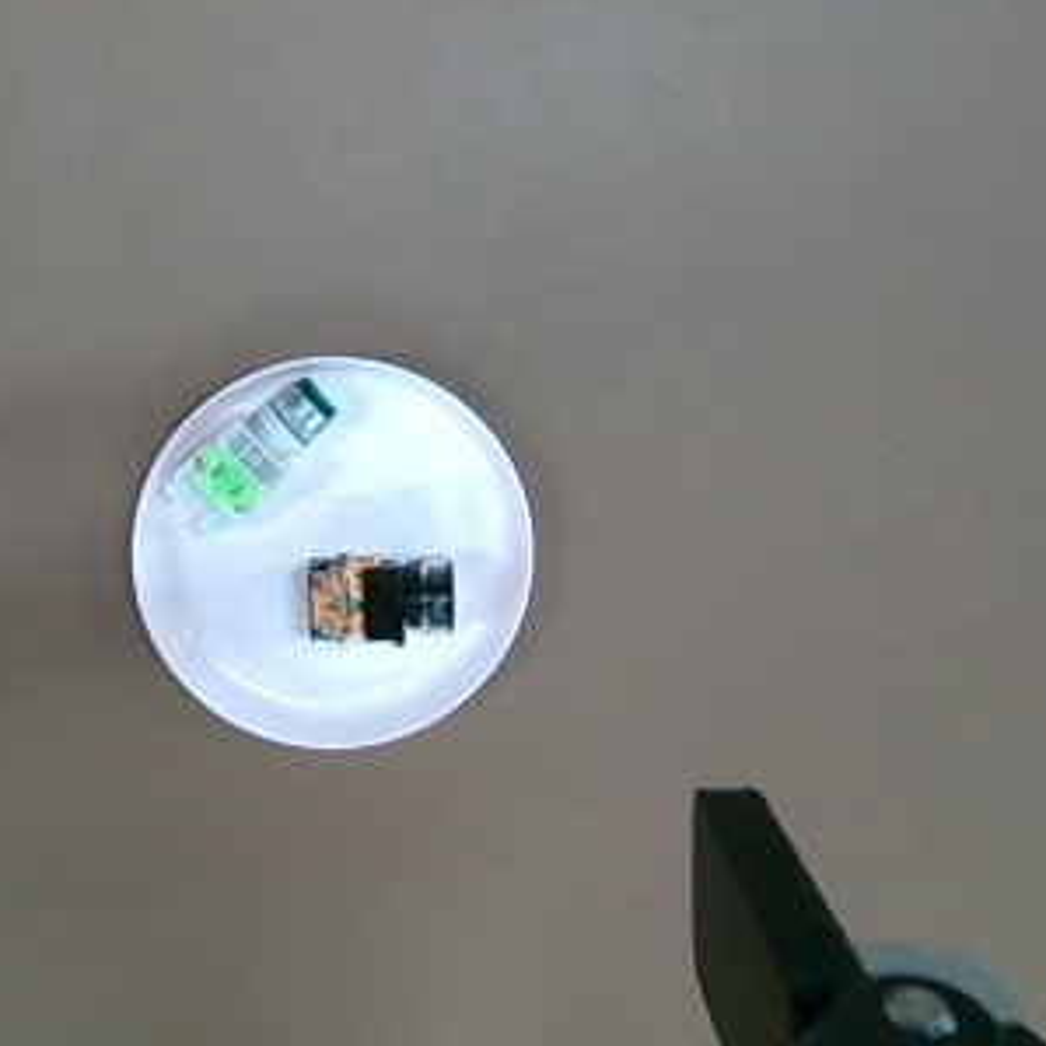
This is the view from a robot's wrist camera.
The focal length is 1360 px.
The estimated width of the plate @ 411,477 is 7.3 inches.
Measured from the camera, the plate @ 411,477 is 24.9 inches away.
